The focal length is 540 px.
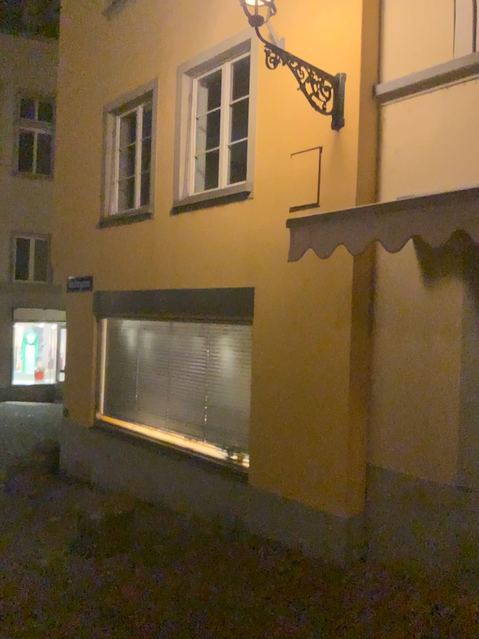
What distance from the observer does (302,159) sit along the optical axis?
4641 mm

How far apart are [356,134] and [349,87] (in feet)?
1.34

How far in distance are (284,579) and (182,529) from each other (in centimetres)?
121

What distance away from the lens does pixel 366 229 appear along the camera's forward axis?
8.40 ft

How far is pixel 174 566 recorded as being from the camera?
4.25 metres

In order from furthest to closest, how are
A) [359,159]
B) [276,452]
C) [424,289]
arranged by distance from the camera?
1. [276,452]
2. [359,159]
3. [424,289]

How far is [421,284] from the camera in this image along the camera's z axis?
4.05 m

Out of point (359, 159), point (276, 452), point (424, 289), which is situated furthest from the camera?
point (276, 452)

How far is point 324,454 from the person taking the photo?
438 cm

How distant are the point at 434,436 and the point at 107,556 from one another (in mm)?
2803

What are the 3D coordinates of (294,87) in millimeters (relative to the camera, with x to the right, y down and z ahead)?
(488, -1964, 4676)

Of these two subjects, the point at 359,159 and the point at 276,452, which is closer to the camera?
the point at 359,159

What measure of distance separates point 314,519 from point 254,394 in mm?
1185

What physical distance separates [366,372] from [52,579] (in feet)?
9.48

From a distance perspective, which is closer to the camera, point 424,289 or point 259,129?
point 424,289

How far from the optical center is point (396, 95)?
13.8 ft

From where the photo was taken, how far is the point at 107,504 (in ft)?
15.5

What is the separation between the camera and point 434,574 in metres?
3.86

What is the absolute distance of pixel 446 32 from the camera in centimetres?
401

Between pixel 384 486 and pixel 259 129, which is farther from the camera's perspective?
pixel 259 129

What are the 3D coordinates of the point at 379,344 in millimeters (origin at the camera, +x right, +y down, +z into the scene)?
(1121, 254, 4270)

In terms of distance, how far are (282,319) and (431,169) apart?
172 centimetres

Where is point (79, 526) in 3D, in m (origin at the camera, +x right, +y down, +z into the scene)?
(-1.36, 1.84, 4.60)
